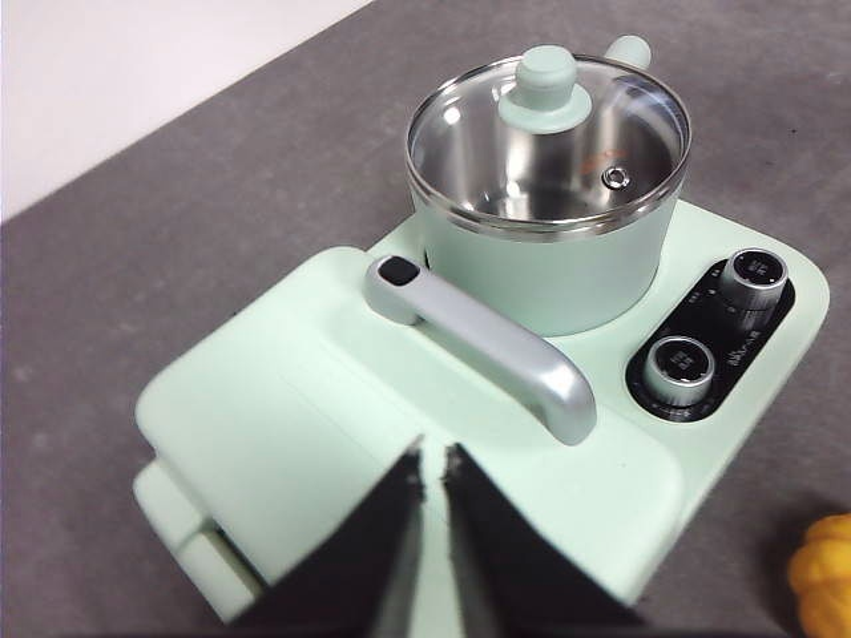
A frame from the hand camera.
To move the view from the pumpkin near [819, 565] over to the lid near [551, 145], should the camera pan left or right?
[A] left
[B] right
[A] left
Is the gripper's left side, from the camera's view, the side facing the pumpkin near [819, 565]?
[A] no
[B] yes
[A] no
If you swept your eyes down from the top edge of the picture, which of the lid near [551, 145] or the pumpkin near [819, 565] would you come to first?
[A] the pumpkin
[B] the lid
[B] the lid
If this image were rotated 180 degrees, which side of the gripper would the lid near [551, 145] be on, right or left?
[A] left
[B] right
[A] left
